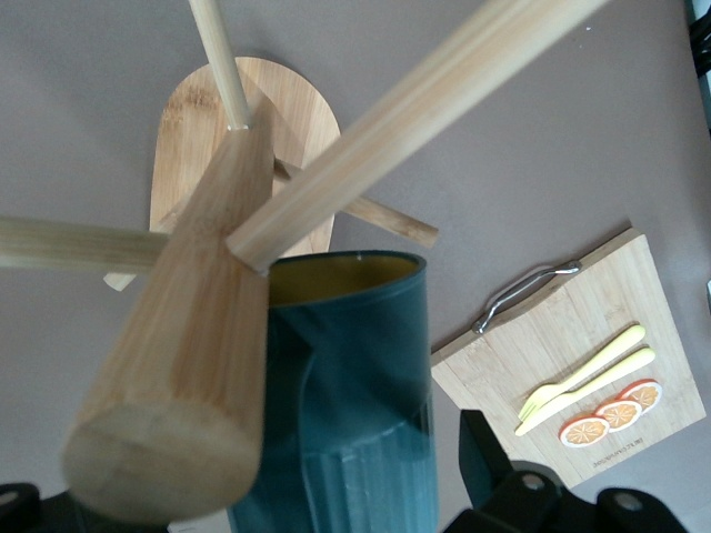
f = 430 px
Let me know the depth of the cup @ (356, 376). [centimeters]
9.8
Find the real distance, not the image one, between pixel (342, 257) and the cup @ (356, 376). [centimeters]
7.4
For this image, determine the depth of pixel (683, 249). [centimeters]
42.7
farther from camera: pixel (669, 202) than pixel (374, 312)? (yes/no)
Yes.
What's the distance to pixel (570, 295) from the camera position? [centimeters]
41.4
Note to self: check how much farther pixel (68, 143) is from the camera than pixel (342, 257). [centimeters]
13.0
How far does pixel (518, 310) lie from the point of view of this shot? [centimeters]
41.6
